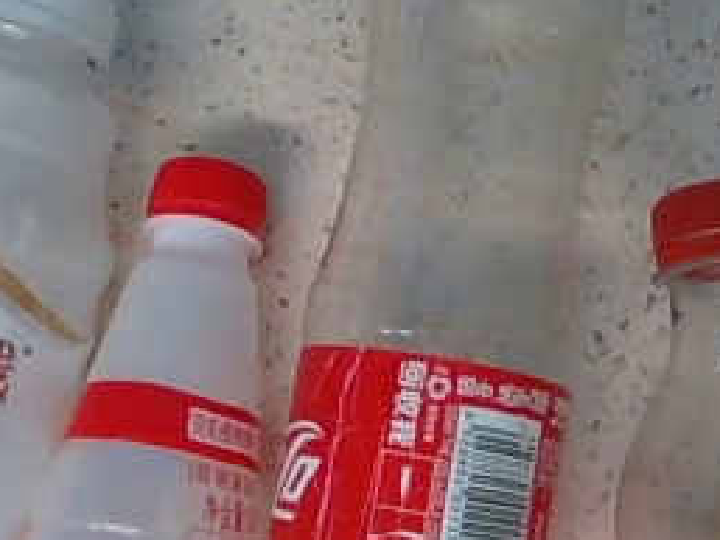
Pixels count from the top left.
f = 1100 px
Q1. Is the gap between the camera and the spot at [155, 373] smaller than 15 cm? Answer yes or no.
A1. No.

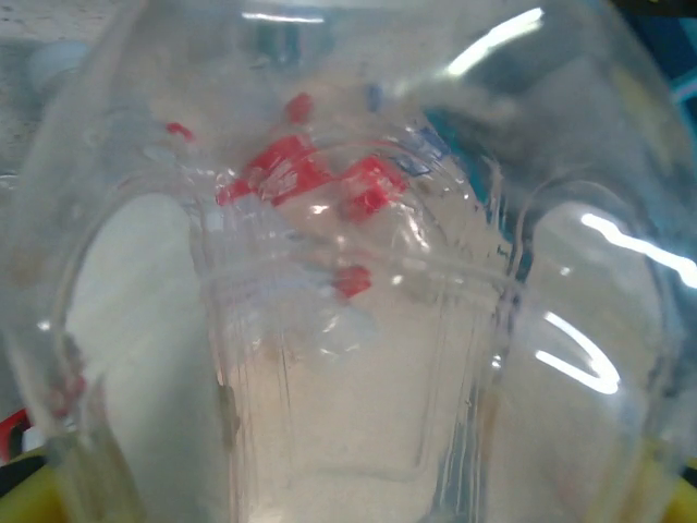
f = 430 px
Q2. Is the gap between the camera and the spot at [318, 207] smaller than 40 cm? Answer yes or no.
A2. Yes.

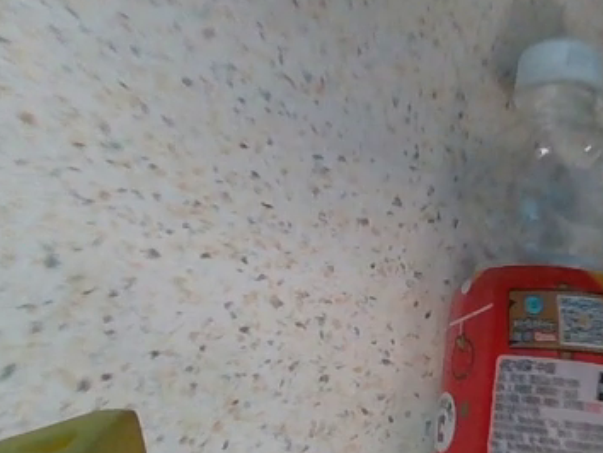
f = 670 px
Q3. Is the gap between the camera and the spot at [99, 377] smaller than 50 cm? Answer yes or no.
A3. Yes.

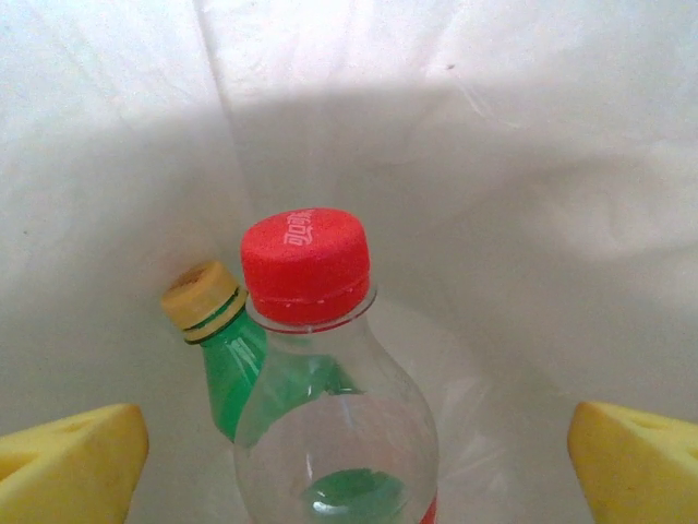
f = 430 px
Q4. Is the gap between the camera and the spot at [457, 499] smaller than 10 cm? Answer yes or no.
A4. No.

